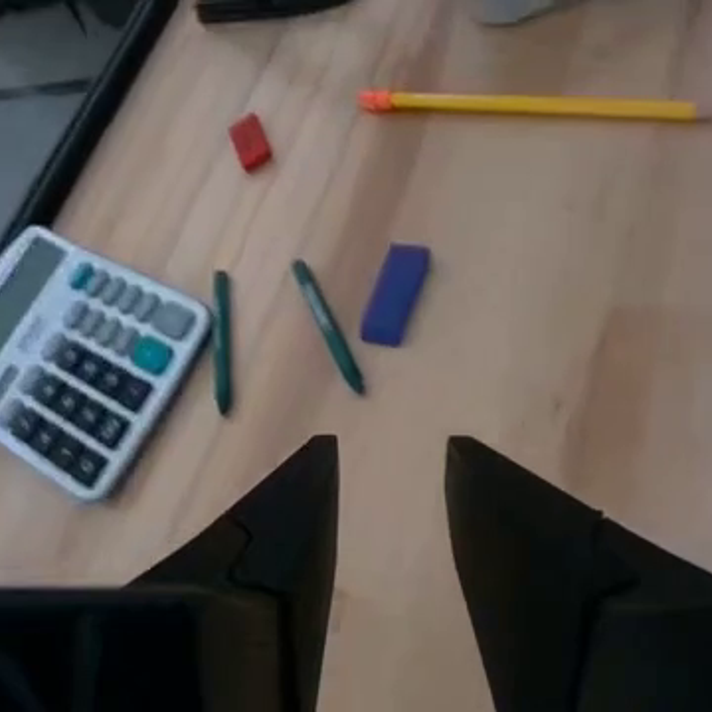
To bring the blue eraser near column 390, row 305 toward the red eraser near column 250, row 139, should the gripper drag it rightward in the image?
No.
Trimming the image upward from its lower edge, which of the red eraser near column 250, row 139 or the blue eraser near column 390, row 305 is the last to be trimmed off?
The red eraser.
If the gripper swept sideways toward the red eraser near column 250, row 139, which of its sides, left or right, would the gripper reach last, as seen from the camera?
Left.
